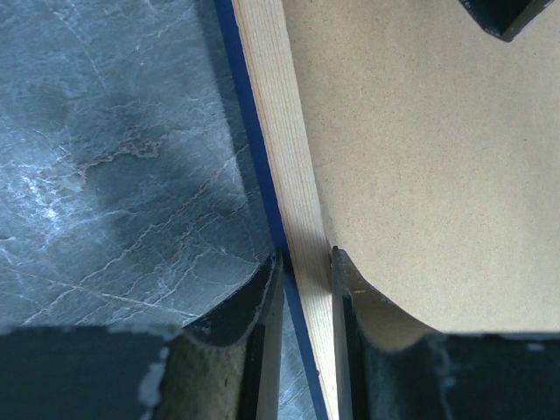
**Which is nearest the camera out of the spot at (521, 213) and the spot at (66, 227)?**
The spot at (66, 227)

**the depth at the spot at (288, 301)?**
9.3 centimeters

**In this picture, how far from the camera is the spot at (355, 224)?**
16.0 centimeters

**Seen from the camera, which is farther off, the spot at (150, 258) or the spot at (450, 288)?**
The spot at (450, 288)

